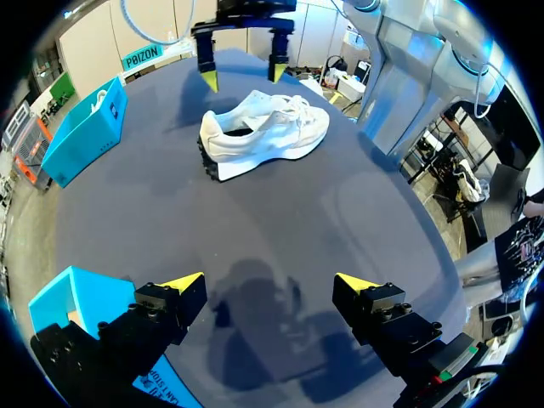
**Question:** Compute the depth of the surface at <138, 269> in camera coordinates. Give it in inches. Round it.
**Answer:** About 9 inches

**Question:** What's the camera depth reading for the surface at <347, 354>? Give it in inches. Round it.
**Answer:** About 8 inches

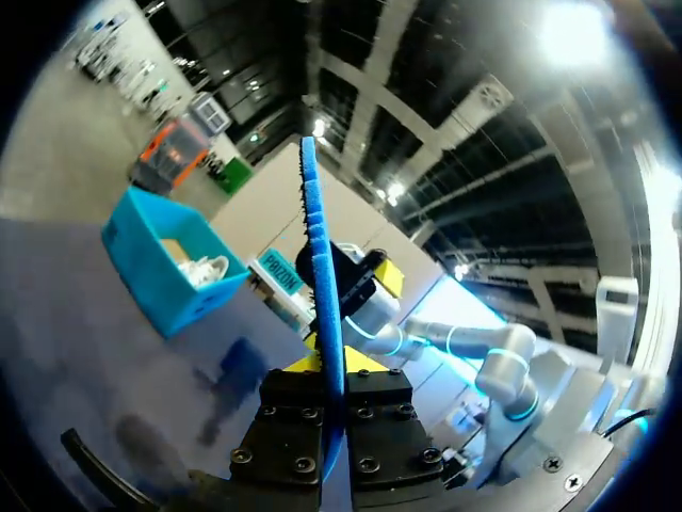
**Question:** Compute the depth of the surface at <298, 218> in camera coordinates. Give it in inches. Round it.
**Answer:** About 98 inches

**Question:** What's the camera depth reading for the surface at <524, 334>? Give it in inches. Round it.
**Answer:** About 14 inches

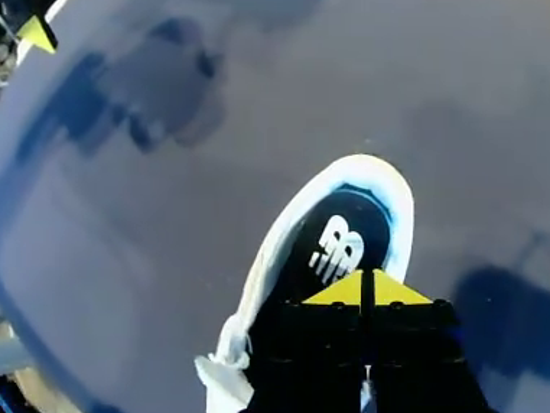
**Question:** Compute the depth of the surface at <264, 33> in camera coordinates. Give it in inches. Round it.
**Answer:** About 13 inches

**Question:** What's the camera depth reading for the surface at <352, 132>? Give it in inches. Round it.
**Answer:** About 11 inches

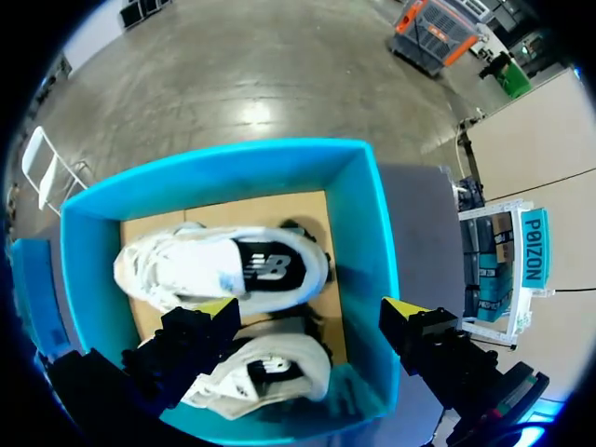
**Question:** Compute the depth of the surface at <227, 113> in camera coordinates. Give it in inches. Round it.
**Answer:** About 42 inches

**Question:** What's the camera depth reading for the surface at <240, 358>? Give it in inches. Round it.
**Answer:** About 6 inches

